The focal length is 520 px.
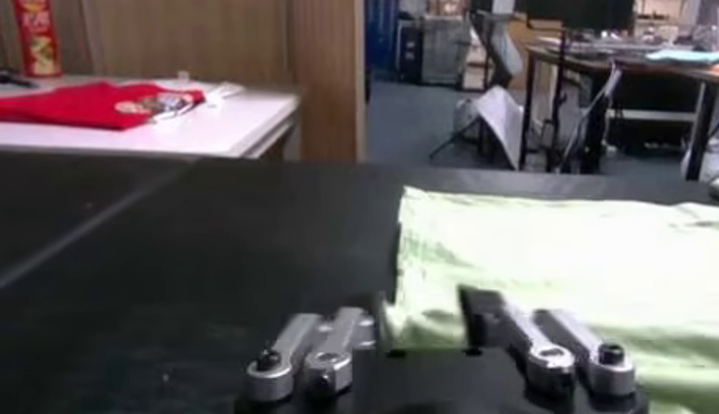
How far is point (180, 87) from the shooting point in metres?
1.001

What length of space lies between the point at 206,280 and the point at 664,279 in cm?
31.2

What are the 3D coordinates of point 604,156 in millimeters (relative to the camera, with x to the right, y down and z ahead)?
(1722, -351, 3472)

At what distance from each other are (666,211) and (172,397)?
1.383 ft

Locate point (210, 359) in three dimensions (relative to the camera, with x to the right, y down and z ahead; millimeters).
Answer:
(-77, 79, 279)

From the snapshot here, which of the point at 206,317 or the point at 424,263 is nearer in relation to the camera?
the point at 206,317

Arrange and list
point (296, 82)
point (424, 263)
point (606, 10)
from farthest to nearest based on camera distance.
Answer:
point (606, 10)
point (296, 82)
point (424, 263)

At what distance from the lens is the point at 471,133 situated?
12.499 feet

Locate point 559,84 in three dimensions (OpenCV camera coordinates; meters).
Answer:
(0.899, -0.550, 2.228)

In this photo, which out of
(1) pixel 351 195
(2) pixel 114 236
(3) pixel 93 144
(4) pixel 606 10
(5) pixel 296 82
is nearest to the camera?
(2) pixel 114 236

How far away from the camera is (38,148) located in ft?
2.129

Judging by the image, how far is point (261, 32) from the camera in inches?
53.24

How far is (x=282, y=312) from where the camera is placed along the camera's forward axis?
1.051ft

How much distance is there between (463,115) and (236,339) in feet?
12.815

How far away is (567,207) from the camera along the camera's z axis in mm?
464

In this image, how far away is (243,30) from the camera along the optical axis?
52.97 inches

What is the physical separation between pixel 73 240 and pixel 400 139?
11.824 ft

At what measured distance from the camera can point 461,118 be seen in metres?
4.026

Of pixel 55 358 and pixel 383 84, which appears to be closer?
pixel 55 358

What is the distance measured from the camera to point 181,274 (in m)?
0.362

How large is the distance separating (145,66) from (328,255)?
116.5 cm

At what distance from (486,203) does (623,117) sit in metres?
3.756

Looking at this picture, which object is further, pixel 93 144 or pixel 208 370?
pixel 93 144
